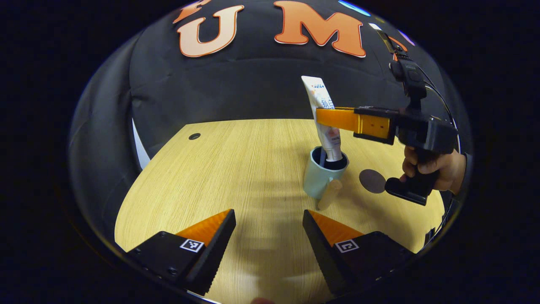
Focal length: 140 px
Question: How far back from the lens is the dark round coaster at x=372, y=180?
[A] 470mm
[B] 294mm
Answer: [B]

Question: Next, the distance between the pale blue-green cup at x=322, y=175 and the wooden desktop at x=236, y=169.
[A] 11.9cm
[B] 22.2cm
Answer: [B]

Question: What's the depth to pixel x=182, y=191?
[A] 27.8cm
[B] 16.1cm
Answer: [A]

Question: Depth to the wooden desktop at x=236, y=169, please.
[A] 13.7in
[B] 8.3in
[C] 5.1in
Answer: [A]

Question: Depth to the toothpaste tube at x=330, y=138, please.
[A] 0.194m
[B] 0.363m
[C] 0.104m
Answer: [A]

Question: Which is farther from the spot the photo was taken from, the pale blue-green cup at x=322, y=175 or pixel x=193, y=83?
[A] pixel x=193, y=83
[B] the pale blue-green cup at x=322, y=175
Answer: [A]

